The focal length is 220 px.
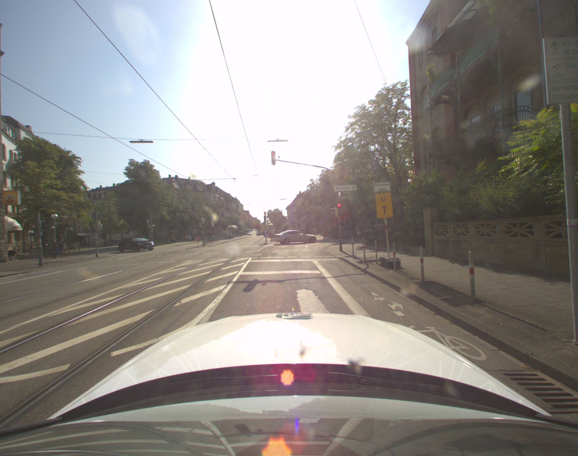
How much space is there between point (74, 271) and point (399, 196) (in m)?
17.2

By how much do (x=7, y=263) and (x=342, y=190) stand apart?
2403 cm

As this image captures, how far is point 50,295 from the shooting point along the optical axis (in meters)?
6.19

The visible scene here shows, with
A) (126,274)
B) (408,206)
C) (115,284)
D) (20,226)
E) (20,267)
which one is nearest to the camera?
(115,284)

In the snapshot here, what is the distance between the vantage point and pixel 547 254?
5392 millimetres

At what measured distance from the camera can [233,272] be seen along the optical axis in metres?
8.16

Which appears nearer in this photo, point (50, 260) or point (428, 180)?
point (428, 180)

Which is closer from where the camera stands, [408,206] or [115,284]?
[115,284]

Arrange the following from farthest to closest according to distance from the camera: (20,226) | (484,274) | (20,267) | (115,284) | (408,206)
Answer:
(20,226), (20,267), (408,206), (115,284), (484,274)

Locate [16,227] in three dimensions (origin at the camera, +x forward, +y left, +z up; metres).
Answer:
(17.43, 21.06, 0.00)

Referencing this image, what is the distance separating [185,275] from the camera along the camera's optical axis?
803cm

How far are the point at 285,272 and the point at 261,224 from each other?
1939 centimetres

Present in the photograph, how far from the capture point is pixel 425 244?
975 cm

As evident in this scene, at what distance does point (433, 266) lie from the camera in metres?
7.28

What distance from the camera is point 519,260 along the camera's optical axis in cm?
600

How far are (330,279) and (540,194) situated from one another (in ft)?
20.0

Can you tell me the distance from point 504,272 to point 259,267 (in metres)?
7.76

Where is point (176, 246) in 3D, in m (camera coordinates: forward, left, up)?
(34.33, 17.29, -2.78)

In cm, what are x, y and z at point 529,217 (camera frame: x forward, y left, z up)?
(572, -621, 27)

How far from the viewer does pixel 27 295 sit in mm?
6359

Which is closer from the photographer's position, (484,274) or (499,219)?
(484,274)

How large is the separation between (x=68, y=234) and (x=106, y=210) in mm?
7899

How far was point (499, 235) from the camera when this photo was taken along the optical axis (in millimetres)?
6558
